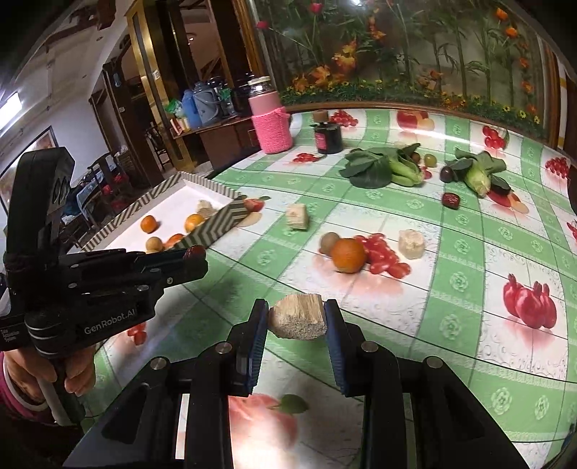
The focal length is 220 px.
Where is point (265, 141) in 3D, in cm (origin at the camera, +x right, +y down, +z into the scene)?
(-6.5, -24.3, 46.1)

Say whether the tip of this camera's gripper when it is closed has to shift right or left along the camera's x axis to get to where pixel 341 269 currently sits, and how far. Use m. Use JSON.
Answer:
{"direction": "right", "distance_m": 0.040}

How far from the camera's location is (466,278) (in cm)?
16.2

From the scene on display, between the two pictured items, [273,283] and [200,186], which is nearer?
[273,283]

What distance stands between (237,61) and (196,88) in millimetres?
352

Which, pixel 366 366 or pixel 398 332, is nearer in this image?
pixel 366 366

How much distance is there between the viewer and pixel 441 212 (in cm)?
23.0

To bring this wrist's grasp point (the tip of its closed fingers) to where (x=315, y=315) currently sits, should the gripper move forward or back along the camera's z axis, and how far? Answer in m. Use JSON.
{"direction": "back", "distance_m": 0.025}

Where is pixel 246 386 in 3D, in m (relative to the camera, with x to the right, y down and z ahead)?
(-0.016, 0.048, 0.065)

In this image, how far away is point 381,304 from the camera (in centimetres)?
16.9

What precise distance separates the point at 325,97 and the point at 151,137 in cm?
392.9

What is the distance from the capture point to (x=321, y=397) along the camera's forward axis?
0.13 metres

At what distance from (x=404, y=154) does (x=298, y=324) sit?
31.1 centimetres

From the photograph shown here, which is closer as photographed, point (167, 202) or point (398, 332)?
point (398, 332)

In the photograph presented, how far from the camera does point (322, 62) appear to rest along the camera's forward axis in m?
0.91

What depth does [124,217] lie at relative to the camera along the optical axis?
33.4 cm

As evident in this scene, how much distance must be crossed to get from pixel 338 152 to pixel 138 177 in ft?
12.80

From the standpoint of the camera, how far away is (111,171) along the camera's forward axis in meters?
2.20

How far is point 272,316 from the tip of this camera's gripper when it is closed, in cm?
2.0

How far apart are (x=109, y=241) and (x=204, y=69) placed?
2028 mm

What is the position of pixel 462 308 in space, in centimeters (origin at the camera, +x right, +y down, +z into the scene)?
(14.2, 5.1, 14.3)

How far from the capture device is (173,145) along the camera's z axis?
6.079 ft

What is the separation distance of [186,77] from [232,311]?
228.7 centimetres

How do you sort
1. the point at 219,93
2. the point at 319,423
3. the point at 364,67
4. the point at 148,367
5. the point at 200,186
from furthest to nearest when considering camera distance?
the point at 219,93, the point at 364,67, the point at 200,186, the point at 319,423, the point at 148,367

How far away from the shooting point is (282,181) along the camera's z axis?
0.36m

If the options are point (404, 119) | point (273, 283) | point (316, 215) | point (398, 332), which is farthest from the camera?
point (404, 119)

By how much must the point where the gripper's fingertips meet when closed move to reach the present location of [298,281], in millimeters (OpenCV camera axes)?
(3, -6, 75)
